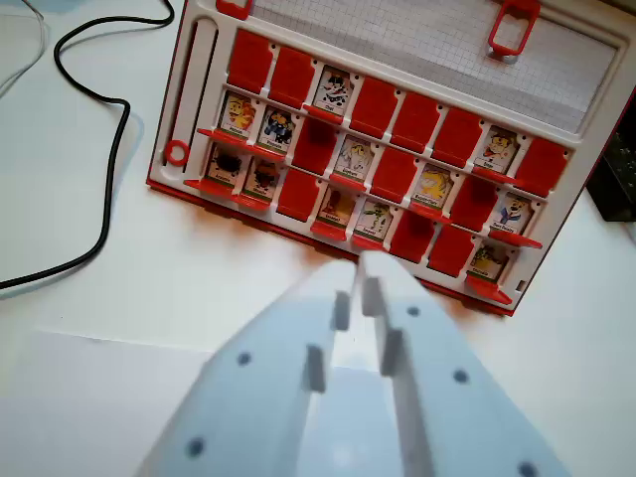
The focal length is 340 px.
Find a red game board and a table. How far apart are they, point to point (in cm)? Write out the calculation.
Red game board: pixel (189, 94), depth ≈ 25.3 cm
Table: pixel (120, 298), depth ≈ 23.3 cm
Offset across the image ≈ 15.1 cm
Depth offset = 25.3 - 23.3 = 2.0 cm
Total distance = √(offset across the image² + depth offset²) = √(15.1² + 2.0²) = 15.2 cm
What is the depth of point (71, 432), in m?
0.190
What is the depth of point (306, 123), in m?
0.252
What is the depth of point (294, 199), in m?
0.266
